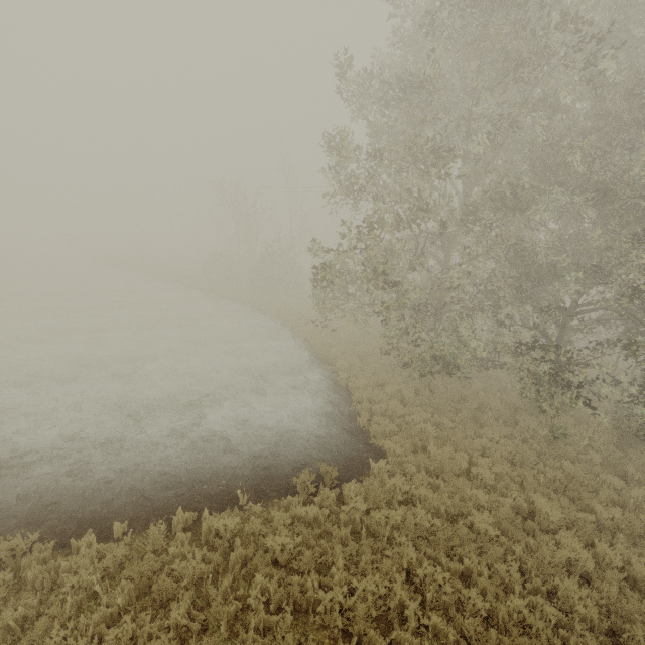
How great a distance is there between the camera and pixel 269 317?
23.9m

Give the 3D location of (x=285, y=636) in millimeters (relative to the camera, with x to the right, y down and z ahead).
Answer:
(-520, 4438, 4559)

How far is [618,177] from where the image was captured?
9086 millimetres

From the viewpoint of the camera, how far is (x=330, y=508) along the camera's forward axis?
749 cm

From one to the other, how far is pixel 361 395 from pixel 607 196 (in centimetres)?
959

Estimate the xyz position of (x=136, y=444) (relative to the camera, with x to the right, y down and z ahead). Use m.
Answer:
(-5.26, 3.46, 9.12)

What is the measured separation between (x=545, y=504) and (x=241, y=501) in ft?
23.5

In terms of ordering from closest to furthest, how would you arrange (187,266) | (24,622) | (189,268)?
(24,622), (189,268), (187,266)

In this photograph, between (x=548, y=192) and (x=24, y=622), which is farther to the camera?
(x=548, y=192)

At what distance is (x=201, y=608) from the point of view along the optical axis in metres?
5.30

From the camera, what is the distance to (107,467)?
8164mm

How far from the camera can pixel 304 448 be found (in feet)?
31.7

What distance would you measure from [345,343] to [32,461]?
44.0 feet

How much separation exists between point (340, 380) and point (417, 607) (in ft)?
30.2

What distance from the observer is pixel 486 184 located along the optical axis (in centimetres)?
1129

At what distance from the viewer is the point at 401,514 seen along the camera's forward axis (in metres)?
7.02

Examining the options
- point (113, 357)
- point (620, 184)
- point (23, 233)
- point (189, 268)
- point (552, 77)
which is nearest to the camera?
point (620, 184)

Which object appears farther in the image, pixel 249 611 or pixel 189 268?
pixel 189 268

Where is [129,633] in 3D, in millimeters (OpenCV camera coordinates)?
(-2763, 4451, 4617)

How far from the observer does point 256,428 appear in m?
10.5

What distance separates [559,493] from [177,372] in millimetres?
14192

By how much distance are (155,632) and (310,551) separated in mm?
2548

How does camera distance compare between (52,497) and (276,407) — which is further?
(276,407)
